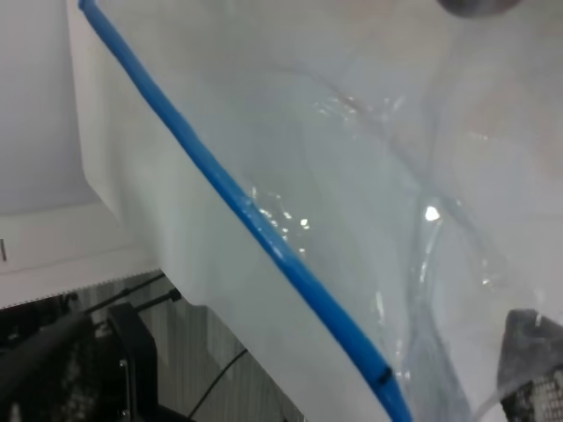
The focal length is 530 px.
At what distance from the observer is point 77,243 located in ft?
4.219

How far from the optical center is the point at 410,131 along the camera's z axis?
270 mm

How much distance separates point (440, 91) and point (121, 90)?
495mm

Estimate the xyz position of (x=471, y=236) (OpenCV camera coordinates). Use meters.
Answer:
(0.090, 0.010, 0.250)

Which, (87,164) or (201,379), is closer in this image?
(87,164)

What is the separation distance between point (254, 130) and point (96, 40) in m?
0.417

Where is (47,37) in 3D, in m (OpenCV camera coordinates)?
(-0.353, -0.269, 0.814)

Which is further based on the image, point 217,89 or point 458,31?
point 217,89

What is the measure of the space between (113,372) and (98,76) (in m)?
0.389

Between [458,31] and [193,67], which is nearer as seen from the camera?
[458,31]

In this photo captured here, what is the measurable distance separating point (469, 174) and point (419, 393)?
13.0 centimetres

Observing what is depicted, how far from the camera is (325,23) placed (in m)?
0.308

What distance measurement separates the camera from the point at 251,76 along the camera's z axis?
0.391 metres

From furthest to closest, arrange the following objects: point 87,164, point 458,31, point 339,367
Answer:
1. point 87,164
2. point 339,367
3. point 458,31

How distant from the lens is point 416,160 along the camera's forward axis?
0.270 metres

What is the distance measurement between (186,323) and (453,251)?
2710 mm

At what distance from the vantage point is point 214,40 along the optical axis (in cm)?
42.8

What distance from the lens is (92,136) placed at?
0.818 metres

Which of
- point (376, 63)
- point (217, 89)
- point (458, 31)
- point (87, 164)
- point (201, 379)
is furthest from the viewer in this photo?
point (201, 379)

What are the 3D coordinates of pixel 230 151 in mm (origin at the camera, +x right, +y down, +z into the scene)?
(-40, -51, 437)

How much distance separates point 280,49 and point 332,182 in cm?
9.7

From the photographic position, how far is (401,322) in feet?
0.986

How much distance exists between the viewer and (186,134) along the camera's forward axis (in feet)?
0.827
